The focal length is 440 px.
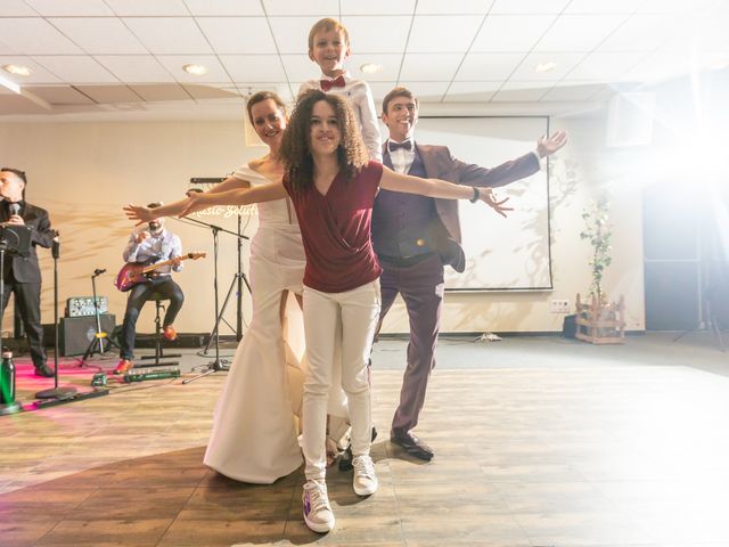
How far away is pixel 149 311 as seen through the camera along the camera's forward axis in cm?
603

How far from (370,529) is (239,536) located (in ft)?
1.43

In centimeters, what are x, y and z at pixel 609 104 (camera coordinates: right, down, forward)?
(326, -225, 588)

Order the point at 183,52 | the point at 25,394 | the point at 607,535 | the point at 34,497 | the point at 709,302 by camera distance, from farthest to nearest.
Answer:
the point at 709,302 > the point at 183,52 > the point at 25,394 > the point at 34,497 > the point at 607,535

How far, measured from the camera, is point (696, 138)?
19.5ft

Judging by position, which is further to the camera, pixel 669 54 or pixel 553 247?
pixel 553 247

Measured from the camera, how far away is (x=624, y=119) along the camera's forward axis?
228 inches

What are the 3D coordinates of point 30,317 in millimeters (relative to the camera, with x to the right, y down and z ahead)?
(-2905, 381, 3846)

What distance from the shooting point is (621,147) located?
20.0 ft

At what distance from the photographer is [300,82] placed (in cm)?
531

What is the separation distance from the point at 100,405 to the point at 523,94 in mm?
5604

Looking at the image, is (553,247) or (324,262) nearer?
(324,262)

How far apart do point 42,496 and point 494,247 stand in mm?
5402

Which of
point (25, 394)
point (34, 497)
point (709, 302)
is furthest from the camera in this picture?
point (709, 302)

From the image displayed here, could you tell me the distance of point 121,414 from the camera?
2.84 m

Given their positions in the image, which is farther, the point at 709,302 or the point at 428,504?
the point at 709,302

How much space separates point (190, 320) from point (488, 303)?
4088mm

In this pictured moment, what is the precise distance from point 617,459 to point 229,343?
483cm

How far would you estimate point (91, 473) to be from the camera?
6.46 ft

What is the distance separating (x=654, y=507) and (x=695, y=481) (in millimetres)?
370

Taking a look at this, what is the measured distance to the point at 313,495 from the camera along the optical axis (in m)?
1.54

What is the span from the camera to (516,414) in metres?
2.72

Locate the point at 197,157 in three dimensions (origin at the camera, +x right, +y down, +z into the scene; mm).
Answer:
(-2316, -1604, 6141)
